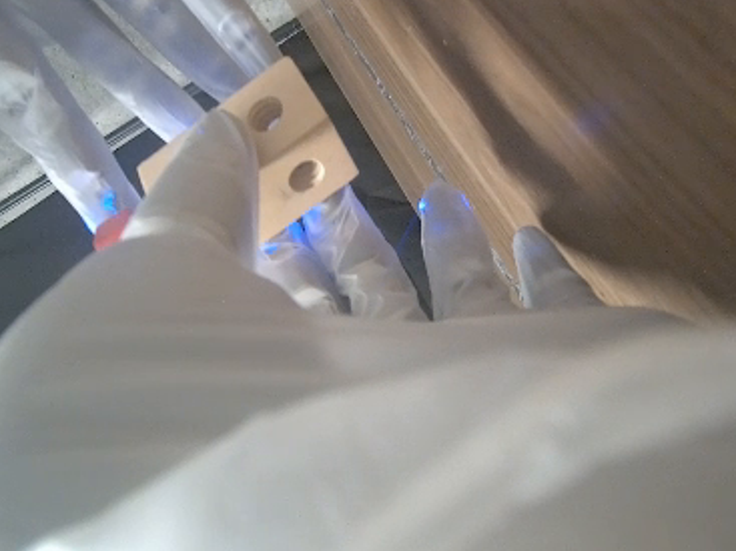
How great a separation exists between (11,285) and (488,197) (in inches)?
35.34

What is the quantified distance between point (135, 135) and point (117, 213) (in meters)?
0.788

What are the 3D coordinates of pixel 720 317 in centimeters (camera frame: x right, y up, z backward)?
(9.0, -1.0, -10.9)

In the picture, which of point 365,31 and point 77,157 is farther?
point 365,31

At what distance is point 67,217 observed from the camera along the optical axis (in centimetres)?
84.3

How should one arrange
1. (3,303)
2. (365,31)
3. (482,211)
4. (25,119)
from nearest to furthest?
(25,119)
(482,211)
(365,31)
(3,303)

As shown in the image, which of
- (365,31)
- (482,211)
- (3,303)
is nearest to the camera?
(482,211)

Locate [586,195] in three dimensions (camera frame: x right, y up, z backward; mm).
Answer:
(72, 24, -143)

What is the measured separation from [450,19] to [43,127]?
0.150 metres

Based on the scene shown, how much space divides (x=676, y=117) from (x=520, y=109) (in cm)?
7.3

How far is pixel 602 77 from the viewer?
106mm

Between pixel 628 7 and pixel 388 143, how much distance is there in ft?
1.443

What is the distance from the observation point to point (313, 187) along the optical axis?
0.426 ft

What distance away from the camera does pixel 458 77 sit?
0.199 m

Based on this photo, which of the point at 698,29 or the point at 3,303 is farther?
the point at 3,303

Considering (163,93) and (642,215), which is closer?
(642,215)

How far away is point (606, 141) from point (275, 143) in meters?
0.090

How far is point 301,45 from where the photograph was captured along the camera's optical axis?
821mm

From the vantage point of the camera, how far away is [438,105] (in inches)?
9.98

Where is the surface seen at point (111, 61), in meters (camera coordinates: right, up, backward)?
(-0.097, 0.075, -0.176)

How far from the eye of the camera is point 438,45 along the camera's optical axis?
20.4cm

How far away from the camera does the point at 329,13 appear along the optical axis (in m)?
0.437

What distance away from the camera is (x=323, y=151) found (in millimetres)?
127
